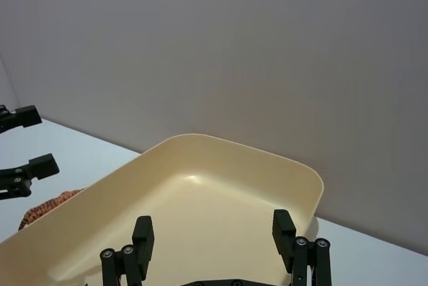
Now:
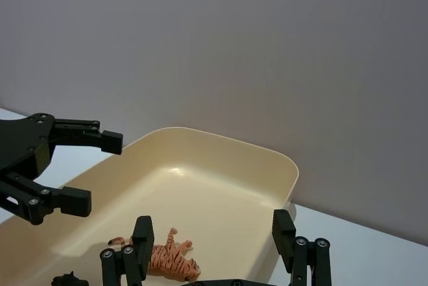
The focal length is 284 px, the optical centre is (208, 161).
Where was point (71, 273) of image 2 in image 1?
[86, 285]
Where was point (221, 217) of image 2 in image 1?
[239, 229]
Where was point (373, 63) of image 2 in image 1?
[409, 70]
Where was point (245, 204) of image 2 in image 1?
[264, 216]
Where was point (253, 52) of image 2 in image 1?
[277, 58]
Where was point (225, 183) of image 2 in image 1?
[243, 192]
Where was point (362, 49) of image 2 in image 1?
[396, 55]
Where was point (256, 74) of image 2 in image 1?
[278, 80]
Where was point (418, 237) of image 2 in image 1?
out of view
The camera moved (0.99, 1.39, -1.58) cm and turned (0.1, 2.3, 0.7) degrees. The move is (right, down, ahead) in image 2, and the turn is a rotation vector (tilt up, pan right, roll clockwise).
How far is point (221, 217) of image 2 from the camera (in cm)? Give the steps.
Same point in image 1: (239, 229)
Lens distortion: small
With the camera's turn undone = (239, 229) rotated by (-0.1, -2.3, -0.7) degrees = (228, 229)
Shift in y = 229 - 217 = 12 px
Pixels from centre = 229 - 161 = 68 px
Depth = (focal length * move down - pixels from centre * move ahead) / shift = (284 * 1.39 - 68 * (-1.58)) / 12 = (394.76 - (-107.44)) / 12 = 502.2 / 12 = 41.9 cm
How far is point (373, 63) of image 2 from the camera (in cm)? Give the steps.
Same point in image 1: (409, 70)
Lens distortion: small
With the camera's turn undone = (409, 70) rotated by (-0.1, -2.3, -0.7) degrees = (391, 71)
Shift in x = 391 - 373 = 18 px
Pixels from centre = 391 - 208 = 183 px
Depth = (focal length * move right - pixels from centre * move ahead) / shift = (284 * 0.99 - 183 * (-1.58)) / 18 = (281.16 - (-289.14)) / 18 = 570.3 / 18 = 31.7 cm
